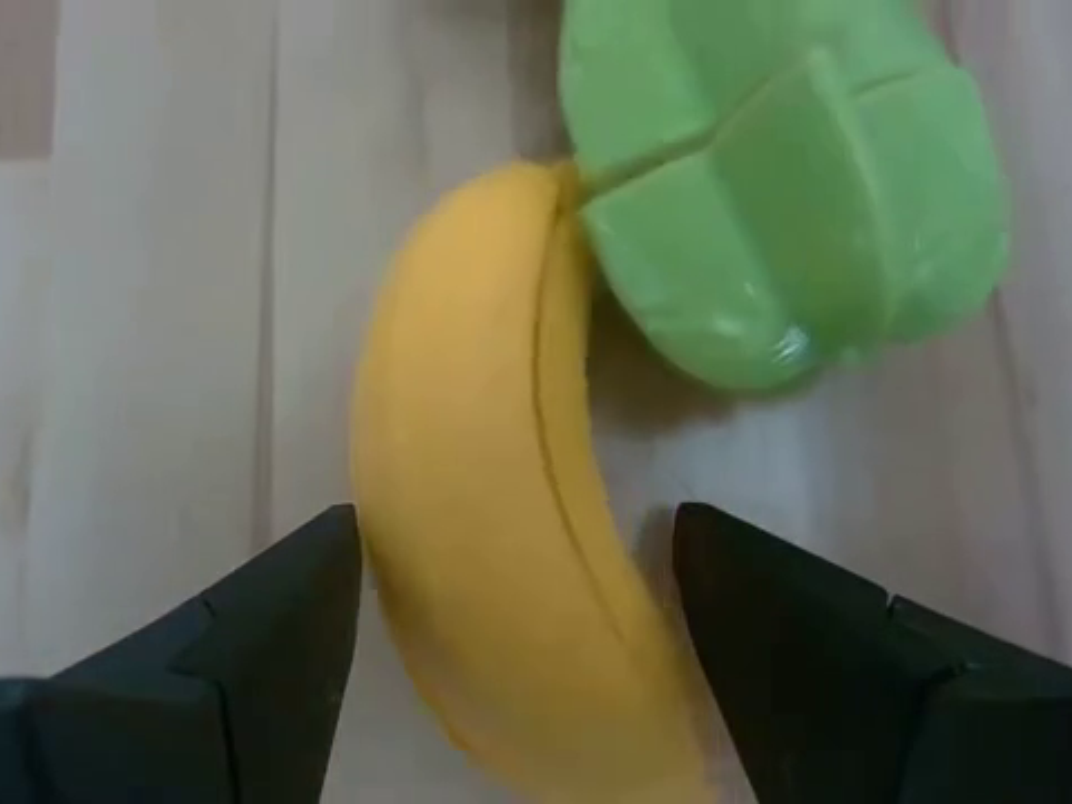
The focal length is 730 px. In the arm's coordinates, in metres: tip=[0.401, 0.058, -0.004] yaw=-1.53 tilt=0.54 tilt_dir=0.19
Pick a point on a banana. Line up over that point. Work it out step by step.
Banana: at (534, 637)
Where the gripper would land: (523, 529)
Offset right in the image ≈ 0.001 m
Offset up in the image ≈ -0.013 m
Image right, in the arm's axes = (cos(yaw), sin(yaw)) = (cos(-1.53), sin(-1.53)) = (0.041, -0.999)
Image up, in the arm's axes = (-sin(yaw), cos(yaw)) = (0.999, 0.041)
Move = offset right × image right + offset up × image up = 0.001 × (0.041, -0.999) + (-0.013) × (0.999, 0.041) = (-0.013, -0.002) m
New position = tip + move = (0.401, 0.058) + (-0.013, -0.002) = (0.388, 0.056) m
Length of the move = √((-0.013)² + (-0.002)²) = 0.013 m
Lined up before moving (within 0.02 m)? 0.013 < 0.02, so yes
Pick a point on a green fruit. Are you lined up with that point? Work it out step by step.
Green fruit: at (785, 148)
Where the gripper would land: (523, 529)
Offset right in the image ≈ 0.033 m
Offset up in the image ≈ 0.046 m
Image right, in the arm's axes = (cos(yaw), sin(yaw)) = (cos(-1.53), sin(-1.53)) = (0.041, -0.999)
Image up, in the arm's axes = (-sin(yaw), cos(yaw)) = (0.999, 0.041)
Move = offset right × image right + offset up × image up = 0.033 × (0.041, -0.999) + 0.046 × (0.999, 0.041) = (0.047, -0.031) m
New position = tip + move = (0.401, 0.058) + (0.047, -0.031) = (0.448, 0.027) m
Length of the move = √(0.047² + (-0.031)²) = 0.056 m
Lined up (within 0.02 m)? 0.056 ≥ 0.02, so no
